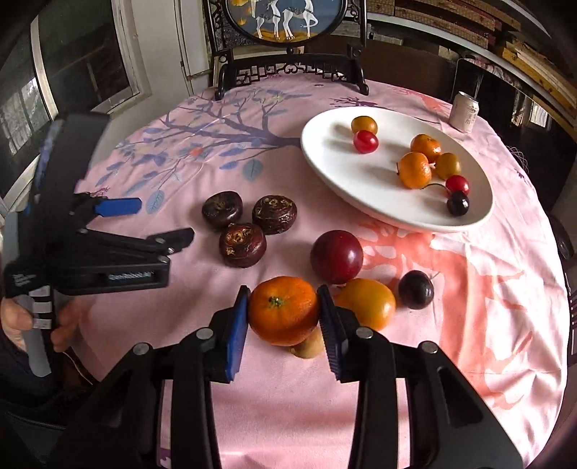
Input: Find the real distance, not the image one, between the spot at column 195, row 65 and the spot at column 390, row 329. (Unit: mm) No need to be exact.
Output: 1699 mm
Input: Compare the depth of the spot at column 195, row 65 and the spot at column 390, row 329; which is closer to the camera?
Output: the spot at column 390, row 329
Input: From where this photo was taken, how far away is the spot at column 198, row 149, in mm? No need to be exact.
Output: 306 mm
